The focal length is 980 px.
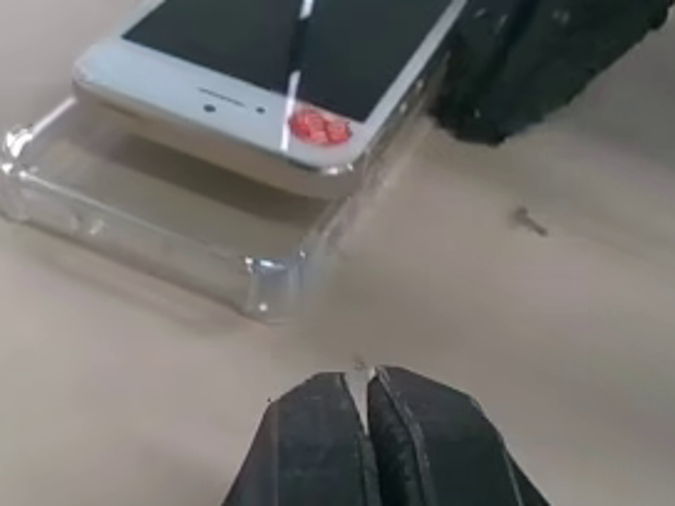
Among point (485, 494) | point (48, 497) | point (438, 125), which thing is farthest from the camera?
point (438, 125)

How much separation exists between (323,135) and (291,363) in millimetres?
41

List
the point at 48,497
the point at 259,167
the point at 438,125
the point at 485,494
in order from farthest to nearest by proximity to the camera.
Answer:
the point at 438,125 > the point at 259,167 > the point at 48,497 > the point at 485,494

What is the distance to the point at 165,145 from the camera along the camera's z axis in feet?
0.586

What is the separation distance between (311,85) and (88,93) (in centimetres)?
4.0

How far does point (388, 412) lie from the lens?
0.266 feet

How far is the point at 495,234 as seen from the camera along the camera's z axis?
18.6 centimetres

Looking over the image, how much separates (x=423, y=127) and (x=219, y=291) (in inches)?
2.54

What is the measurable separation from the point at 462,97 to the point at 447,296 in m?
0.049

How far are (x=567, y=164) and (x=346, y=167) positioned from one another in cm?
5.9

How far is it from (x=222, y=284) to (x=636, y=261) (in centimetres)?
7.7

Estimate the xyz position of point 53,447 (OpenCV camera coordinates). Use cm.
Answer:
(-4.0, 2.8, 13.4)

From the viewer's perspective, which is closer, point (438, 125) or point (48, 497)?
point (48, 497)

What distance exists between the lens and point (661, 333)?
17.1cm

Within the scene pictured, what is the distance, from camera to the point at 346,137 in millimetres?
171

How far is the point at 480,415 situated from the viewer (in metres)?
0.080

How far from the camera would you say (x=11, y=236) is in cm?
16.8

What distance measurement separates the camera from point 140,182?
0.595 feet

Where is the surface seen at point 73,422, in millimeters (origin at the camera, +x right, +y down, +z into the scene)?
(-38, 25, 138)

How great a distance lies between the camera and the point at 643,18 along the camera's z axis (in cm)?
19.5

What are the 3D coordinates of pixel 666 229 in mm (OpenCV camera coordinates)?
(63, -4, 193)

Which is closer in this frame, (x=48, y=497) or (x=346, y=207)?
(x=48, y=497)

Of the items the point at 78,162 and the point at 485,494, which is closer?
the point at 485,494
